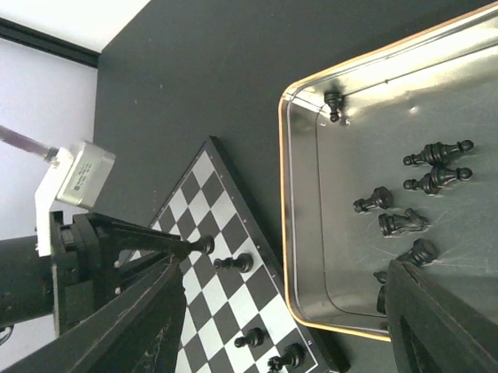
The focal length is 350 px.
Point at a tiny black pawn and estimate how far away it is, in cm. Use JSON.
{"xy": [332, 97], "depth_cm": 29.8}
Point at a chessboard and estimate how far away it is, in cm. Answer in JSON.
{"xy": [229, 301], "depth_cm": 34.8}
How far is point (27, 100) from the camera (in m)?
0.71
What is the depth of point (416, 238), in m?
0.25
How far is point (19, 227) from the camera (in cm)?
65.0
